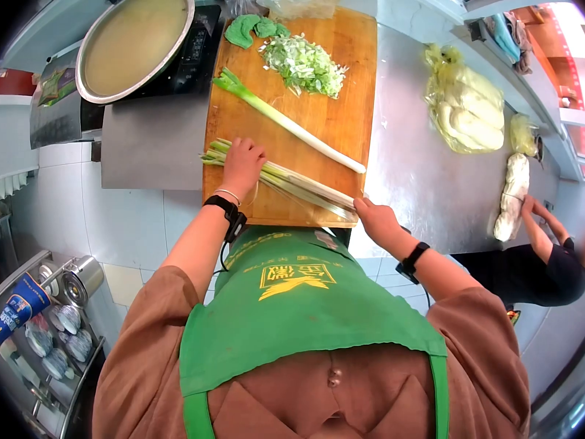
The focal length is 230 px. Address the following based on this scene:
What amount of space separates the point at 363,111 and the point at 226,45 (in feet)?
1.340

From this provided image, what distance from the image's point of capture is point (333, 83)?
49.4cm

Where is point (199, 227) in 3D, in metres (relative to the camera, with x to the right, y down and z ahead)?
(-0.161, 0.014, 0.366)

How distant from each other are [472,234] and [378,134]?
66.5 cm

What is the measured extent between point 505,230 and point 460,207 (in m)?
0.451

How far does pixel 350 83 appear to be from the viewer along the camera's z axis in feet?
1.683

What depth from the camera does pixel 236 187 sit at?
0.442 m

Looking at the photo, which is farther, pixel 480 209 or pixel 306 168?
pixel 480 209

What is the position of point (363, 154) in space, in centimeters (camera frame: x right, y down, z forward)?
(19.2, -17.8, 57.6)

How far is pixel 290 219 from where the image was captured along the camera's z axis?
59.9 cm

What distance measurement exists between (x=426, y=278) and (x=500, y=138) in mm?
745

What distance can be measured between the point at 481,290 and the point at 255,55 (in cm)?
70.1

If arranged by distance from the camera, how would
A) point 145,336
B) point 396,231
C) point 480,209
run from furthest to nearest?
point 480,209, point 396,231, point 145,336

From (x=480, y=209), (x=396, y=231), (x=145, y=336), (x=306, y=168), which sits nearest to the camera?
(x=145, y=336)

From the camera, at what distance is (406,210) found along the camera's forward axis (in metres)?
0.679

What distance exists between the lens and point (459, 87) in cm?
49.1

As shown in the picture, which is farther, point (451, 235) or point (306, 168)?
point (451, 235)

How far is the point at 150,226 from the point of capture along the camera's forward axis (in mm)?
1273

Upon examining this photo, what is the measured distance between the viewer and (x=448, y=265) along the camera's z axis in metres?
0.343

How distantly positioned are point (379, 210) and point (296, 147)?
0.259 metres

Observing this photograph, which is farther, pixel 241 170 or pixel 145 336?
pixel 241 170

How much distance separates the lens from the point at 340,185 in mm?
591

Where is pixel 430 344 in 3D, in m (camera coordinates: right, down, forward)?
(0.120, 0.111, 0.148)
